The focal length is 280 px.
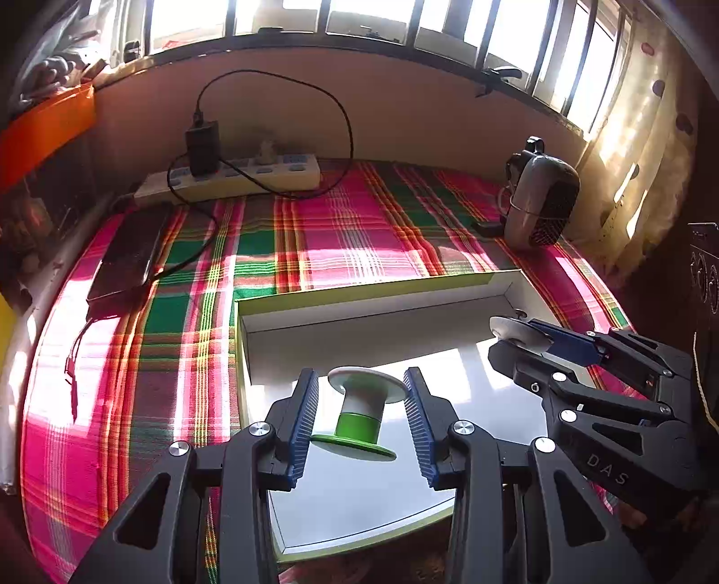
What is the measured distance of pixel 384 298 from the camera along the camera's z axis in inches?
7.87

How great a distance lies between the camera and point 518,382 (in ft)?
0.400

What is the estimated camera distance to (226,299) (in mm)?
200

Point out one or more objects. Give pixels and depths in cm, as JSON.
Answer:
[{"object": "plaid cloth", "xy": [342, 234], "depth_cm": 27.7}, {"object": "spool", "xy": [360, 413], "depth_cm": 9.7}, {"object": "power strip", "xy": [264, 181], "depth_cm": 30.2}, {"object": "dark phone", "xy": [128, 256], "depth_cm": 19.7}]

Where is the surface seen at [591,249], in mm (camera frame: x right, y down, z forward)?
(657, -158, 571)

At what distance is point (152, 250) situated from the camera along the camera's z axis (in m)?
0.205

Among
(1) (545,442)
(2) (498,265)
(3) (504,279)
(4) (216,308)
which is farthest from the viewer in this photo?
(2) (498,265)

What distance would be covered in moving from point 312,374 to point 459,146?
510mm

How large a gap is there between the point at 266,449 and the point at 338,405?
0.309ft

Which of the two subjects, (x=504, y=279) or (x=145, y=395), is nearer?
(x=145, y=395)

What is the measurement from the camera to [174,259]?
221 mm

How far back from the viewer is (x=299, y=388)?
0.099 m

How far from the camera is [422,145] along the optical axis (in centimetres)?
43.1

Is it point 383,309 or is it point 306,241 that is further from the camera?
point 306,241

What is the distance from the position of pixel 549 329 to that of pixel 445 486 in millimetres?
129

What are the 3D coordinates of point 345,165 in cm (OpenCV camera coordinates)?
(-2.3, -22.2, 40.2)

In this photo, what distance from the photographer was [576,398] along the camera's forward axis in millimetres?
86

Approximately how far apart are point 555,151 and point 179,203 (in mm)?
758
